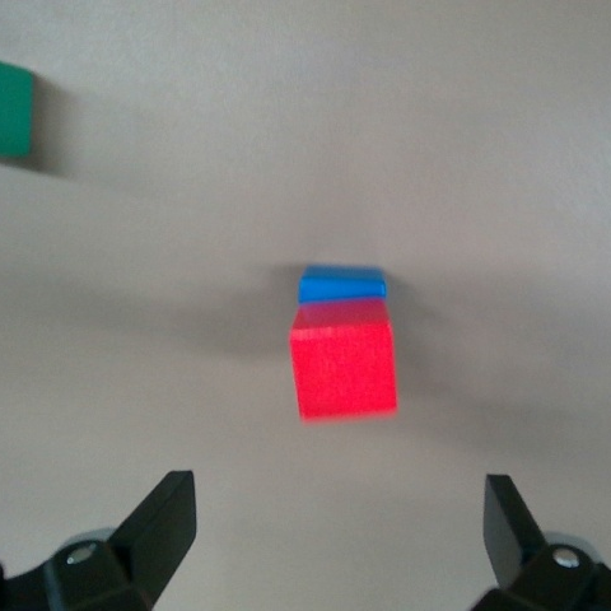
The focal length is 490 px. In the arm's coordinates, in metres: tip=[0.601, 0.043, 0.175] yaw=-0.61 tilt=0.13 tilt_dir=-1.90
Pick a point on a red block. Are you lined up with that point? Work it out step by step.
Red block: pixel (341, 340)
Going straight down, the gripper lands at: (347, 394)
Offset right in the picture ~ -0.002 m
Offset up in the picture ~ 0.027 m
Picture right, in the arm's axes = (cos(yaw), sin(yaw)) = (cos(-0.61), sin(-0.61)) = (0.820, -0.573)
Picture up, in the arm's axes = (-sin(yaw), cos(yaw)) = (0.573, 0.820)
Move = offset right * picture right + offset up * picture up = -0.002 * (0.820, -0.573) + 0.027 * (0.573, 0.820) = (0.014, 0.023) m
Goal = tip + move = (0.601, 0.043) + (0.014, 0.023) = (0.615, 0.066) m
Length of the move = sqrt(0.014**2 + 0.023**2) = 0.027 m
Lined up (within 0.02 m)? 0.027 >= 0.02, so no
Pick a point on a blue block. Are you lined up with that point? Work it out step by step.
Blue block: pixel (325, 283)
Going straight down, the gripper lands at: (347, 394)
Offset right in the picture ~ -0.012 m
Offset up in the picture ~ 0.043 m
Picture right, in the arm's axes = (cos(yaw), sin(yaw)) = (cos(-0.61), sin(-0.61)) = (0.820, -0.573)
Picture up, in the arm's axes = (-sin(yaw), cos(yaw)) = (0.573, 0.820)
Move = offset right * picture right + offset up * picture up = -0.012 * (0.820, -0.573) + 0.043 * (0.573, 0.820) = (0.015, 0.042) m
Goal = tip + move = (0.601, 0.043) + (0.015, 0.042) = (0.616, 0.085) m
Length of the move = sqrt(0.015**2 + 0.042**2) = 0.045 m
Lined up (within 0.02 m)? 0.045 >= 0.02, so no
